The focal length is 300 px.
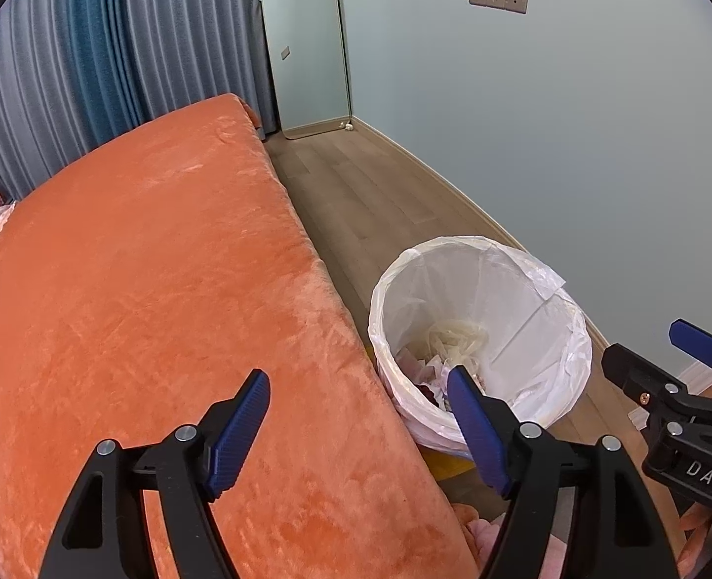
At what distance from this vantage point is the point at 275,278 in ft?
1.214

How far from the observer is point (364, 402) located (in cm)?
27.2

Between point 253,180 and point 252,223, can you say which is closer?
point 252,223

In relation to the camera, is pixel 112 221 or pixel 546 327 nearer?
pixel 546 327

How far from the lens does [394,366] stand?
0.253 meters

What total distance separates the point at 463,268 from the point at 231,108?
1.033m

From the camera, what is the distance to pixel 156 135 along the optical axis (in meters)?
0.832

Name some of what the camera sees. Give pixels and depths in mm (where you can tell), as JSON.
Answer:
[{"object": "orange blanketed bed", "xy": [148, 284], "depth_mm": 371}, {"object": "mirror", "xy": [306, 48]}, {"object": "white plastic liner", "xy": [548, 329], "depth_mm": 329}]

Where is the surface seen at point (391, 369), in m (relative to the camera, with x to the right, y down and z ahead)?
(0.030, 0.068, 0.252)

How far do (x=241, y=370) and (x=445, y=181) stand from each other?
123.9 centimetres

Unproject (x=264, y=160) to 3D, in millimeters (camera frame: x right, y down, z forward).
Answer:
(-206, -289, 619)

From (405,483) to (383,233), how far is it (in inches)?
39.41

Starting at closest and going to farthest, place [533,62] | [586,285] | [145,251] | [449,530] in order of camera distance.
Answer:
[449,530]
[145,251]
[533,62]
[586,285]

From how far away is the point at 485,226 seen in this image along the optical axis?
1.116 m

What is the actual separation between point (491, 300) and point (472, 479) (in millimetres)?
497

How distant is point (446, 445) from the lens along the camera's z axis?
0.787 ft

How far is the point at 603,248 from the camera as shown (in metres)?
0.670

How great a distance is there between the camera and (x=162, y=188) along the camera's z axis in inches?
21.57
